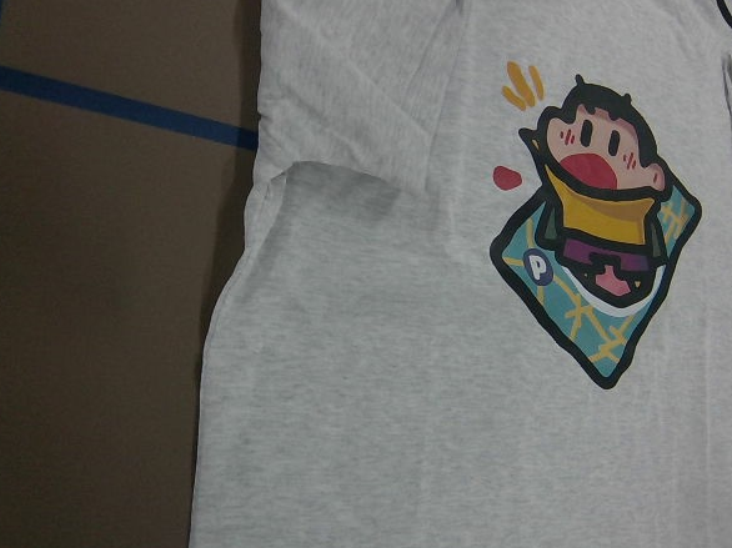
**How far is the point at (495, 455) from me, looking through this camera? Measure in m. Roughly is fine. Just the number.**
0.34

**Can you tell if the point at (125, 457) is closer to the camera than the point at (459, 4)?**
Yes

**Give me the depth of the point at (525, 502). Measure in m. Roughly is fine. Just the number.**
0.35

